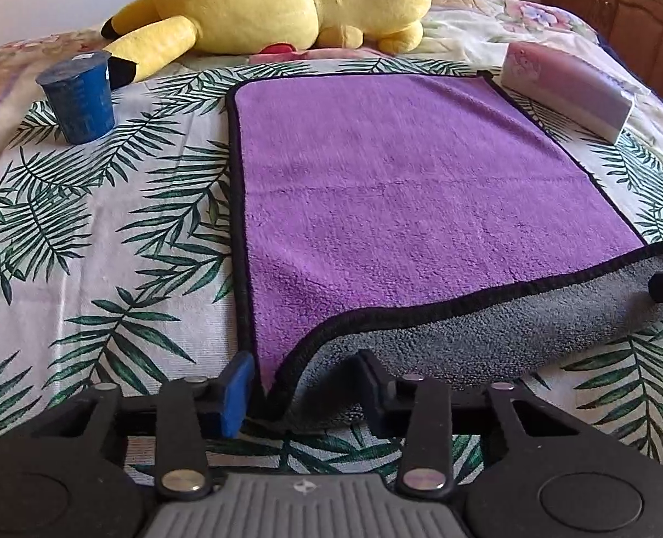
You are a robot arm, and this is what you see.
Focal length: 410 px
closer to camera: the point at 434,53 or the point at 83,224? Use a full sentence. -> From the camera's viewpoint, the closer of the point at 434,53 and the point at 83,224 is the point at 83,224.
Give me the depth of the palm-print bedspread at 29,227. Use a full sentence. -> The z-distance from the camera to the palm-print bedspread at 29,227 is 21.1 cm.
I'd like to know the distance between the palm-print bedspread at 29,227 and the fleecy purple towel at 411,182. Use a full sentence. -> The real-world distance between the palm-print bedspread at 29,227 and the fleecy purple towel at 411,182 is approximately 24.9 cm.
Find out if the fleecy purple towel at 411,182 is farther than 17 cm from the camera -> Yes.
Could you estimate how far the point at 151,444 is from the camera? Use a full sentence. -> As far as I can tell, the point at 151,444 is 13.2 cm from the camera.
